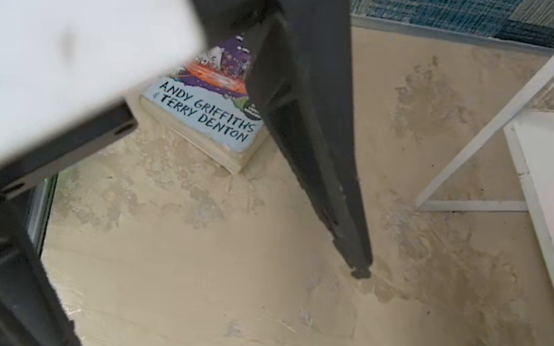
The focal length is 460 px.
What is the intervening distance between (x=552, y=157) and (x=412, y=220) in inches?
6.66

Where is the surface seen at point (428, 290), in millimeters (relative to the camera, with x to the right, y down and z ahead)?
(155, 114, 464)

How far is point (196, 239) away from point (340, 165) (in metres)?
0.335

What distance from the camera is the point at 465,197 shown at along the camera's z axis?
0.527 m

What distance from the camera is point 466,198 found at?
1.730 feet

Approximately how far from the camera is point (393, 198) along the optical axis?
508 millimetres

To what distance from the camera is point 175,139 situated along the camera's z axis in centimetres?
49.0

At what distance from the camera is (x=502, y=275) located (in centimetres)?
48.9

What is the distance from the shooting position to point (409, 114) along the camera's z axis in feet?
1.867

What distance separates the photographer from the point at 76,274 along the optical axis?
1.330 ft

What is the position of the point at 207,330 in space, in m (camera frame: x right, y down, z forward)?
(-0.063, 0.135, 0.404)

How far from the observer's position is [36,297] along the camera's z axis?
13.6 cm

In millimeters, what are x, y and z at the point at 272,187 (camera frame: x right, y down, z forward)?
(-6, 17, 486)

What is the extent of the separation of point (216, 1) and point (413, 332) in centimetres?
40.6

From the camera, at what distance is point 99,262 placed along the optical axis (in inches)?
16.30
